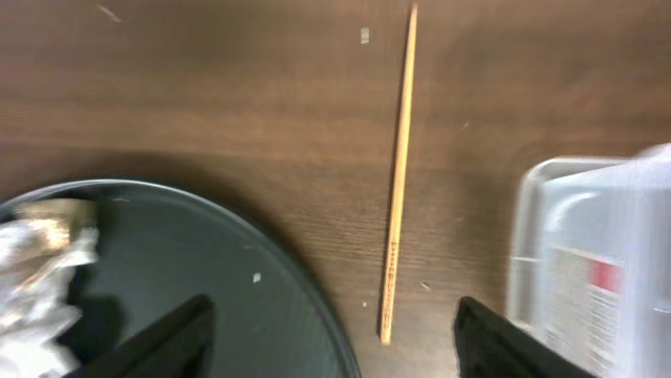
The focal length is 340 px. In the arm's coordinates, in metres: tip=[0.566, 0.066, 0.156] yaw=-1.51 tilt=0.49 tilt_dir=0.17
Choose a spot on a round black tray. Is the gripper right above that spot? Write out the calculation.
Round black tray: pixel (180, 250)
Going straight down, the gripper lands at: (345, 246)
Offset right in the image ≈ -0.128 m
Offset up in the image ≈ -0.005 m
Image right, in the arm's axes = (cos(yaw), sin(yaw)) = (cos(-1.51), sin(-1.51)) = (0.061, -0.998)
Image up, in the arm's axes = (-sin(yaw), cos(yaw)) = (0.998, 0.061)
Move = offset right · image right + offset up · image up = -0.128 · (0.061, -0.998) + (-0.005) · (0.998, 0.061) = (-0.013, 0.127) m
Goal = tip + move = (0.566, 0.066) + (-0.013, 0.127) = (0.553, 0.193) m
Length of the move = √((-0.013)² + 0.127²) = 0.128 m
Lined up (within 0.02 m)? 0.128 ≥ 0.02, so no
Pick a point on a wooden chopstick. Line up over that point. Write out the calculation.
Wooden chopstick: pixel (409, 74)
Going straight down, the gripper lands at: (345, 246)
Offset right in the image ≈ 0.048 m
Offset up in the image ≈ 0.131 m
Image right, in the arm's axes = (cos(yaw), sin(yaw)) = (cos(-1.51), sin(-1.51)) = (0.061, -0.998)
Image up, in the arm's axes = (-sin(yaw), cos(yaw)) = (0.998, 0.061)
Move = offset right · image right + offset up · image up = 0.048 · (0.061, -0.998) + 0.131 · (0.998, 0.061) = (0.134, -0.040) m
Goal = tip + move = (0.566, 0.066) + (0.134, -0.040) = (0.700, 0.026) m
Length of the move = √(0.134² + (-0.040)²) = 0.140 m
Lined up to begin with (within 0.02 m)? 0.140 ≥ 0.02, so no
